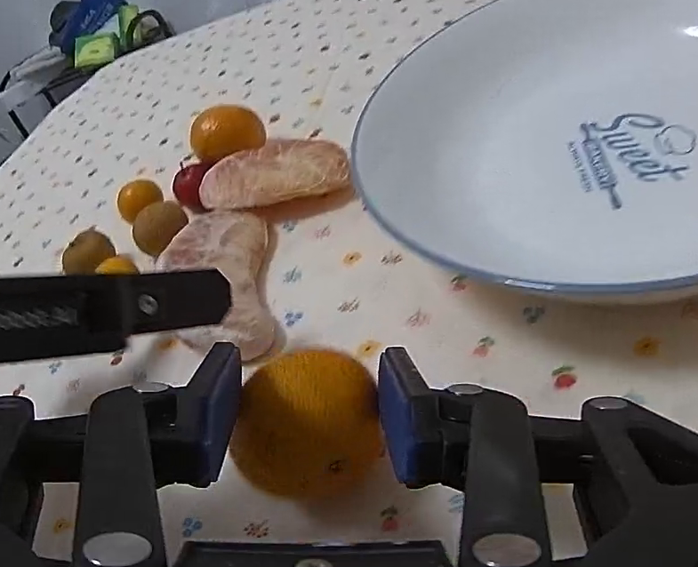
**Relative to the camera, is the white plate near (x=605, y=76) nearer than the loose orange near (x=308, y=430)? Write 1 for yes and 0 for no.**
0

**If I'm looking through this camera, how far away is the surface at (x=322, y=330)?**
Approx. 9.1 in.

**Please compare the surface at (x=437, y=354) and the surface at (x=241, y=207) and say which is nearer to the camera.**
The surface at (x=437, y=354).

**What depth would a depth sensor at the camera report for the surface at (x=690, y=285)?**
Approx. 5.5 in.

**farther from camera: the surface at (x=447, y=257) or the surface at (x=482, y=258)?**
The surface at (x=482, y=258).

**Distance from camera to the surface at (x=589, y=217): does it exceed 5 in? Write 1 for yes and 0 for no.**
1

